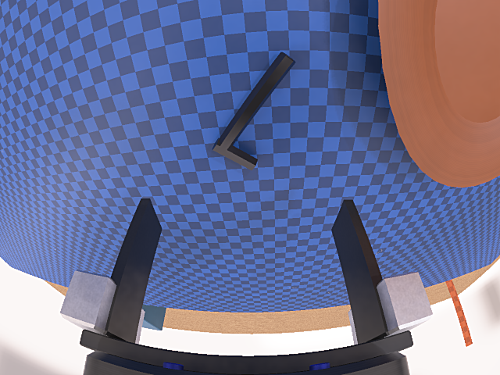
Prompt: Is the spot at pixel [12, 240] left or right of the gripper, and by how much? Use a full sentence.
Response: The side offset from the fingertips to the spot at pixel [12, 240] works out to 13.8 inches left.

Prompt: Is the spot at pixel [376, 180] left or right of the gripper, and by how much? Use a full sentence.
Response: The side offset from the fingertips to the spot at pixel [376, 180] works out to 2.9 inches right.

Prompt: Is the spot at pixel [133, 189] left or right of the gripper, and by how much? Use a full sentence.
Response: The side offset from the fingertips to the spot at pixel [133, 189] works out to 2.7 inches left.

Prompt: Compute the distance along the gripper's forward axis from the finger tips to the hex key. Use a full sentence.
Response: In the pointing direction, the distance still to close between the jaws and the hex key is 0.9 inches.

